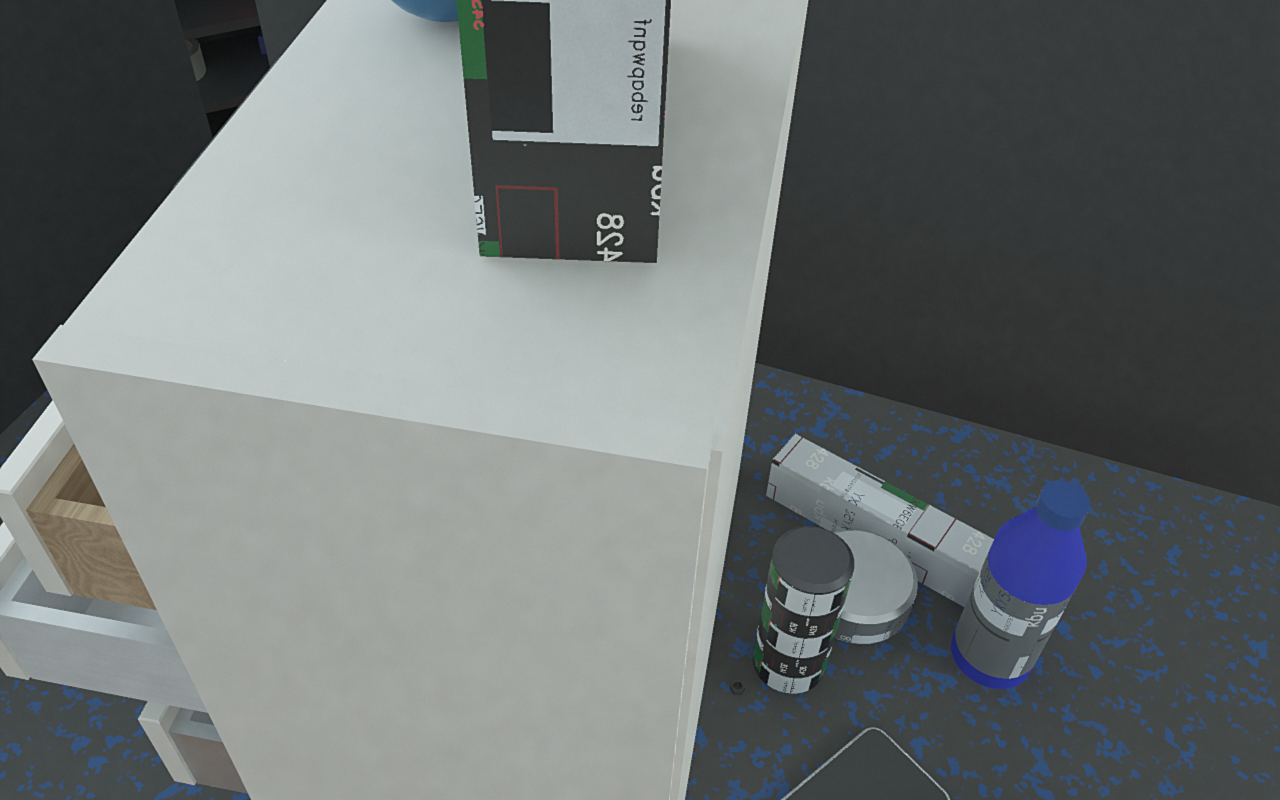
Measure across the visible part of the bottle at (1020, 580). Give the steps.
Real span ≈ 5.7 cm
Edges: (984, 562), (1066, 603)
Apparent span = √((1066 - 984)² + (603 - 562)²) = 92 px
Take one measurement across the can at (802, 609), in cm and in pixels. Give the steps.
Real span ≈ 5.0 cm
Edges: (763, 600), (839, 619)
Apparent span = √((839 - 763)² + (619 - 600)²) = 78 px
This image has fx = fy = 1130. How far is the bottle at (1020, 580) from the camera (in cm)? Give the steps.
Depth = focal length · real span / apparent span = 1130 · 5.7 / 92 = 70.0 cm
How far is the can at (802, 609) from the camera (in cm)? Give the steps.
Depth = focal length · real span / apparent span = 1130 · 5.0 / 78 = 72.4 cm
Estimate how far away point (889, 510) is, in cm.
86.4
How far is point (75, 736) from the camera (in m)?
0.765
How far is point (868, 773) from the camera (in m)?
0.756
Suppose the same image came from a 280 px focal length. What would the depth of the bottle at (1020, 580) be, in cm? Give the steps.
Depth = focal length · real span / apparent span = 280 · 5.7 / 92 = 17.3 cm
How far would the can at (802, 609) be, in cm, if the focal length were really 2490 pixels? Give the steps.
Depth = focal length · real span / apparent span = 2490 · 5.0 / 78 = 159.6 cm
